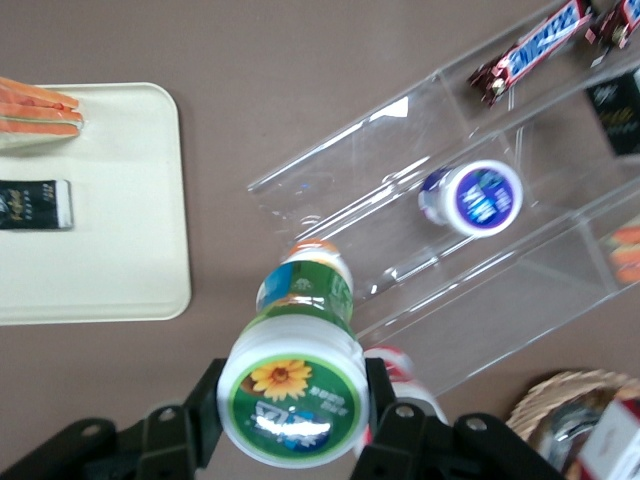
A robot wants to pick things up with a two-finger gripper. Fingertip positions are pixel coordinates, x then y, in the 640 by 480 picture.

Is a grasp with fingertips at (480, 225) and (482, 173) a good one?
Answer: No

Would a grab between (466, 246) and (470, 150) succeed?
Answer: Yes

